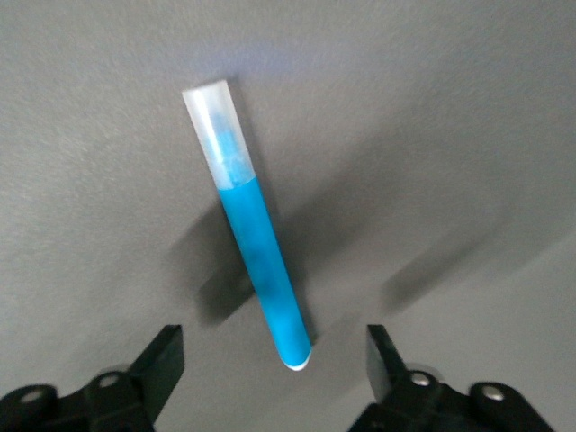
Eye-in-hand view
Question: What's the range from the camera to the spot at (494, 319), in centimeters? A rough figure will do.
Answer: 18 centimeters

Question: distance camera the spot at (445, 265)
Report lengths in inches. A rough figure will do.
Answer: 6 inches

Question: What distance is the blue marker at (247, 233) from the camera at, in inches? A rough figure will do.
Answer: 5 inches

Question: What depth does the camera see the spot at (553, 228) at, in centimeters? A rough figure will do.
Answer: 16 centimeters

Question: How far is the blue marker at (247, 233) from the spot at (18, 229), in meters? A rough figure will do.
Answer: 0.09 meters

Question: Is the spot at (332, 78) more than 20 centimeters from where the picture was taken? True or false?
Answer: False

